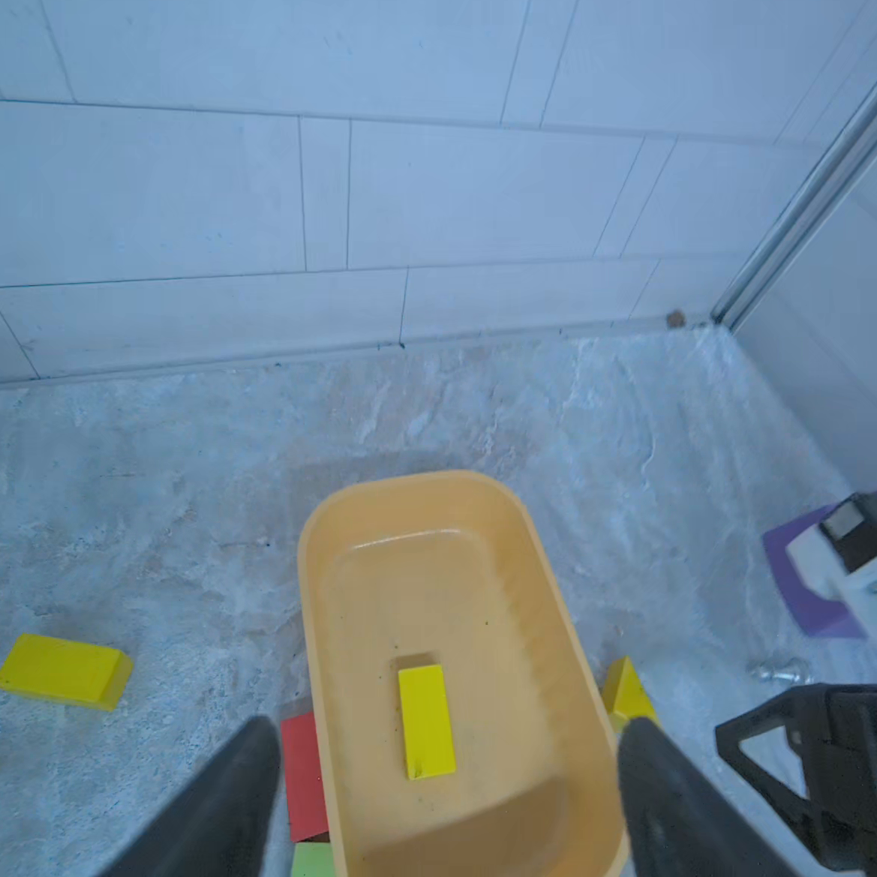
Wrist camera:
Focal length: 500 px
Q1. Using only one horizontal arrow key, which one, right or left, walks a crosshair from the yellow building block at (625,700) onto the red block at (304,797)?
A1. left

Q2. Tracing a straight line with your finger from the yellow building block at (625,700) toward the red block at (304,797), do you move left or right?
A2. left

